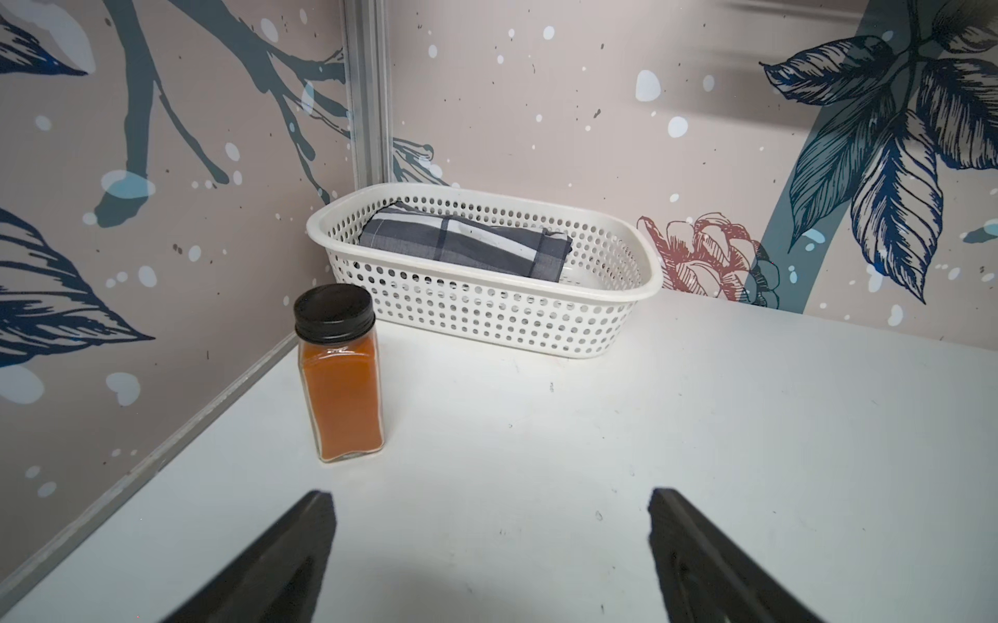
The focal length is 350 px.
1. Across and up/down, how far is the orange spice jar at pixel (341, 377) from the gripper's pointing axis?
Left: 3.5 inches / down: 1.5 inches
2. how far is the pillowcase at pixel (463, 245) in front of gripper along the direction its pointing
13.1 inches
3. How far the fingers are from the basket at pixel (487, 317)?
9.4 inches
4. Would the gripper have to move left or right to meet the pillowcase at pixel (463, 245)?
Left
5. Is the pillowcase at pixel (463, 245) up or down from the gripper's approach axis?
Down
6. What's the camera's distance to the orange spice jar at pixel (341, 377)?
8.0 inches
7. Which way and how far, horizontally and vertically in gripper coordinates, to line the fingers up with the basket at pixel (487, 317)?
Left: 0.3 inches / down: 2.8 inches
